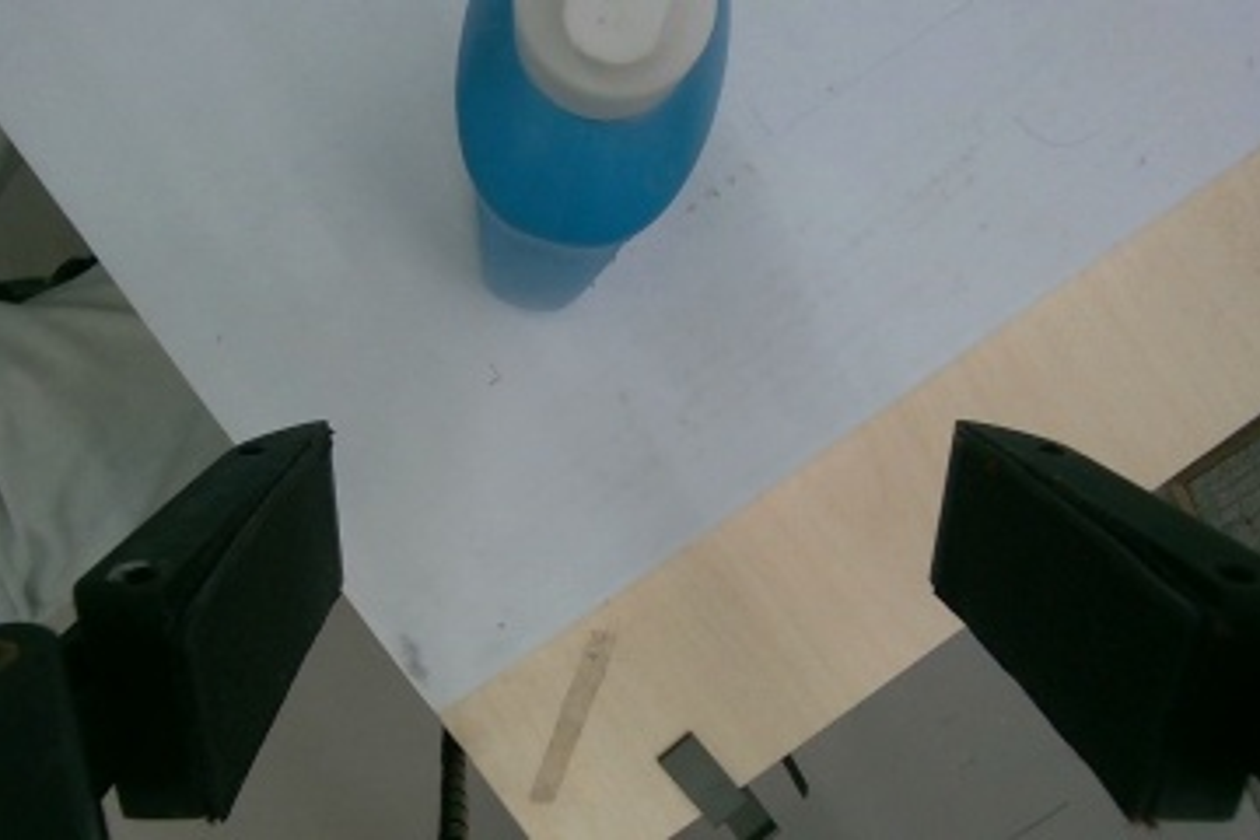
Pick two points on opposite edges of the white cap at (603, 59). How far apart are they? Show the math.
Physical size: about 2.9 cm
Opposite edges: (523, 59), (698, 59)
Apparent size = 698 - 523 = 175 px
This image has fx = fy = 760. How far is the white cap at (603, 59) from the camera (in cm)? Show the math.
Depth = focal length * physical size / apparent size = 760 * 2.9 / 175 = 12.6 cm
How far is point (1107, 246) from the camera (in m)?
0.332
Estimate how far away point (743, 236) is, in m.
0.317
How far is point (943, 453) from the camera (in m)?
0.353
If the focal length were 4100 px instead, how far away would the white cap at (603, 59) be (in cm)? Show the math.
Depth = focal length * physical size / apparent size = 4100 * 2.9 / 175 = 67.9 cm
